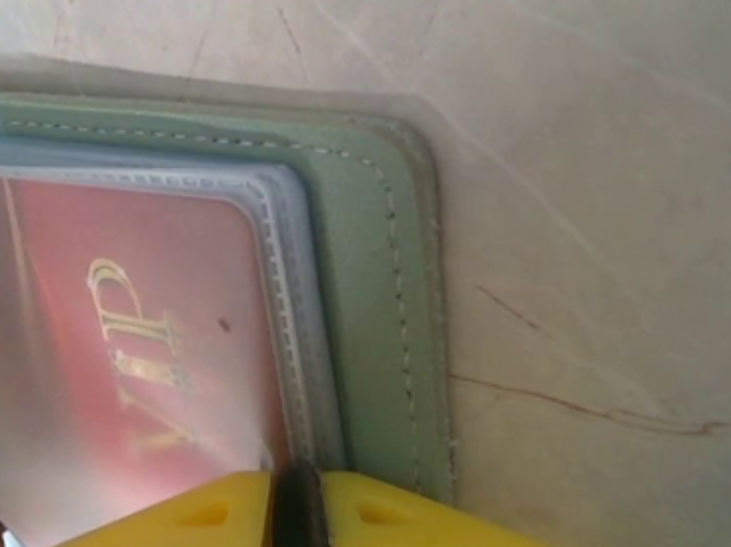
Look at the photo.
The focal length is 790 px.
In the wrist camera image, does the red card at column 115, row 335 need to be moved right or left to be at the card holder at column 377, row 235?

right

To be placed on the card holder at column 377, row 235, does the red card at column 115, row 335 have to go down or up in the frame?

up

